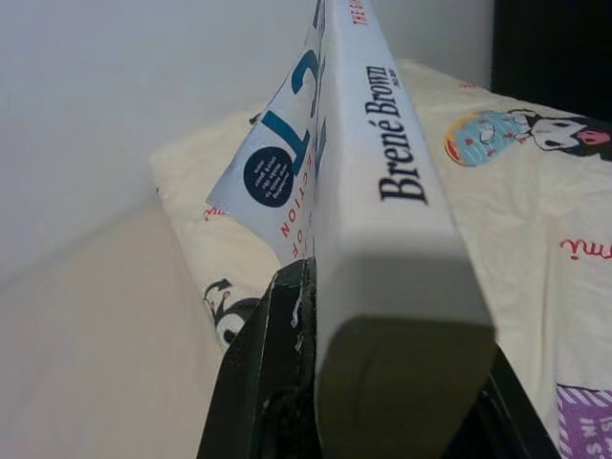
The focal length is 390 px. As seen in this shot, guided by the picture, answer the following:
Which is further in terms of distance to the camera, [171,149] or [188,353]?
[171,149]

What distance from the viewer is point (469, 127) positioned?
2.067 ft

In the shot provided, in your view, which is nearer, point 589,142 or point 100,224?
point 589,142

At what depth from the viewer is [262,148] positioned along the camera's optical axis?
0.536 feet

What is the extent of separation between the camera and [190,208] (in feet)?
2.276

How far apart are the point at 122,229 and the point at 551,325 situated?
0.747m

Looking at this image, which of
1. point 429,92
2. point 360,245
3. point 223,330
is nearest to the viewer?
point 360,245

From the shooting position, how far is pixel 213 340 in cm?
51.5

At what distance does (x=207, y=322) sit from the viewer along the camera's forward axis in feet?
1.769

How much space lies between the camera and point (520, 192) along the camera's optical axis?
19.70 inches

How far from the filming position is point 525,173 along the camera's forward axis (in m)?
0.519

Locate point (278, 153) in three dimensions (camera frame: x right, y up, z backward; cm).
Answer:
(-1.1, 3.2, -16.3)

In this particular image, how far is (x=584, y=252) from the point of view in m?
0.417

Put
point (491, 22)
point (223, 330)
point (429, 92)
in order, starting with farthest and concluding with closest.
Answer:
point (491, 22) > point (429, 92) > point (223, 330)

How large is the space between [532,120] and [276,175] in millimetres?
585

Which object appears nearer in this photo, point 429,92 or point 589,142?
point 589,142

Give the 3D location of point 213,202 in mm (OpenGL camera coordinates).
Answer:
(-41, 13, -175)

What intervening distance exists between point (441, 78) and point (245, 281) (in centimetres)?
57.9

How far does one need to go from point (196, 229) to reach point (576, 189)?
54.3 centimetres

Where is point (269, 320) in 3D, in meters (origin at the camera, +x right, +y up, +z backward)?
(-0.007, -0.016, -0.069)

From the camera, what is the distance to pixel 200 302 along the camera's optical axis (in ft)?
1.865

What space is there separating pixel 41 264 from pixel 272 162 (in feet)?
2.688
